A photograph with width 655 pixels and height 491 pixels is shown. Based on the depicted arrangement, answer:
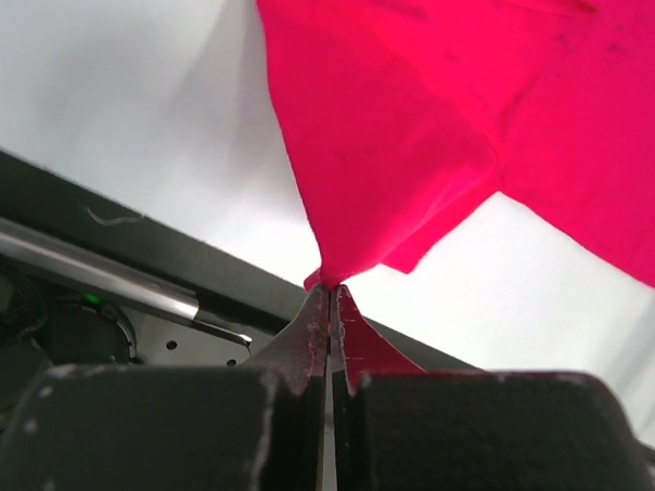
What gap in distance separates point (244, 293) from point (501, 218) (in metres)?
0.206

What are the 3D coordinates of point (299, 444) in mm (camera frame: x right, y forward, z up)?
(-4, 55, -26)

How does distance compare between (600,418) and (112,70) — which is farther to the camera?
(112,70)

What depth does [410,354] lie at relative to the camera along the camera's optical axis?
34.7cm

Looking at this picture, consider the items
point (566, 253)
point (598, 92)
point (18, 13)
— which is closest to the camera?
point (18, 13)

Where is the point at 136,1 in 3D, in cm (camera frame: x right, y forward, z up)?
(-9.3, 20.3, 11.8)

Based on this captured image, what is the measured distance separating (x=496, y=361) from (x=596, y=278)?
129 mm

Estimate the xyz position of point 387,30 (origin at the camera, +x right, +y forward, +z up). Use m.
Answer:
(0.034, 0.235, 0.121)

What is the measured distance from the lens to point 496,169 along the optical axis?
30.0 cm

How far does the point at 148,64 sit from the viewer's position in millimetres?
214

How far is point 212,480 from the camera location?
2.9 cm

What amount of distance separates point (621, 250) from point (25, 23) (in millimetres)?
480

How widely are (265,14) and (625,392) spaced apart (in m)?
0.559

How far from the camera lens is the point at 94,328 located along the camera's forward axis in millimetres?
210

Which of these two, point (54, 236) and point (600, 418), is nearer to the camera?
point (600, 418)

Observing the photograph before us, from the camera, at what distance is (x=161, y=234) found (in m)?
0.250

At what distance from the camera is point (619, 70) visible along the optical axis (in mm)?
315

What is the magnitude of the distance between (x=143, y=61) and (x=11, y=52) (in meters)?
0.056

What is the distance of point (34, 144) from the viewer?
8.26 inches

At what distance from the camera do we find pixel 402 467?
0.096 feet

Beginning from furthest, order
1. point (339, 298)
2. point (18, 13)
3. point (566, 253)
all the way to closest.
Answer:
point (566, 253), point (18, 13), point (339, 298)

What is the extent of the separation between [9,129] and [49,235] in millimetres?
58
